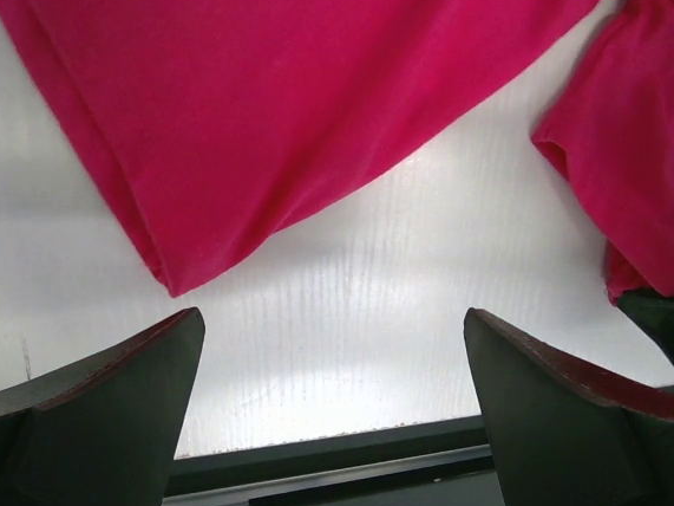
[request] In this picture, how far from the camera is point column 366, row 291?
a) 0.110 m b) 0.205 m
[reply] b) 0.205 m
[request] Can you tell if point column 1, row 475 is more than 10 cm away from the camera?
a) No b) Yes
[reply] a) No
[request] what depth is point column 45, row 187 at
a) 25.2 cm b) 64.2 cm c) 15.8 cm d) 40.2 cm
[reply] c) 15.8 cm
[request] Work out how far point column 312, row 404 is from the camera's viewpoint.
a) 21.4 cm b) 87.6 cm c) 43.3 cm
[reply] a) 21.4 cm
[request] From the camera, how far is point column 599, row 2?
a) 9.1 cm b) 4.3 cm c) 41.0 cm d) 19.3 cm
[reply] d) 19.3 cm
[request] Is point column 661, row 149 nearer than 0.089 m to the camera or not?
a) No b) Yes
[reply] a) No
